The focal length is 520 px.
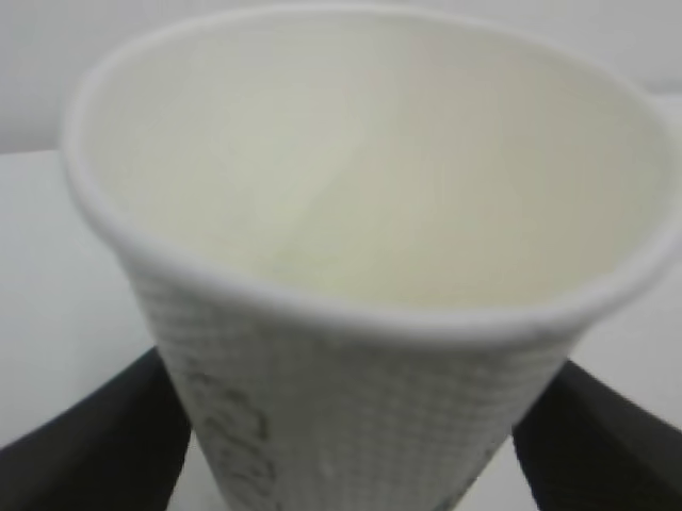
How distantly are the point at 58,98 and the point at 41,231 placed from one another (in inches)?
3.42

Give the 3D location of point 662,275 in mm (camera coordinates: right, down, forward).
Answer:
(133, 15, 219)

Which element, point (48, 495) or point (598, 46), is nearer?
point (48, 495)

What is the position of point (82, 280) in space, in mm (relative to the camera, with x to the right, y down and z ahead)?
(-90, 15, 185)

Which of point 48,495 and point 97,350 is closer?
point 48,495

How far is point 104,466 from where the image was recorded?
7.1 centimetres

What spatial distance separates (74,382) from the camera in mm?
155

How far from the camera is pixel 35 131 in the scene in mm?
260

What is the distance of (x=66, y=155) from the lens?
230 millimetres

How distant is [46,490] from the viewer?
61 millimetres

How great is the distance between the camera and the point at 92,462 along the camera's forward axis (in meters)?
0.069

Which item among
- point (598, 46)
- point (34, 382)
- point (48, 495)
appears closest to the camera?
point (48, 495)

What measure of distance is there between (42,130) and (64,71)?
0.109 ft

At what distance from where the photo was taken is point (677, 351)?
0.629 ft

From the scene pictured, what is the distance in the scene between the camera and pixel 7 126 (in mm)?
253

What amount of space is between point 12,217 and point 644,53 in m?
0.401

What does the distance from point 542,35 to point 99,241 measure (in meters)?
0.286

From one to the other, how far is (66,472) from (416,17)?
27.8 cm

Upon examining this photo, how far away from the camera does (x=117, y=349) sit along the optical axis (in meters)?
0.165

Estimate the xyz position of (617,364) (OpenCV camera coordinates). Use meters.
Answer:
(0.096, 0.044, 0.184)

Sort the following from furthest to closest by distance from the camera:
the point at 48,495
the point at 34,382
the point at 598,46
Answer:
the point at 598,46, the point at 34,382, the point at 48,495

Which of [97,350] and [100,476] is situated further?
[97,350]
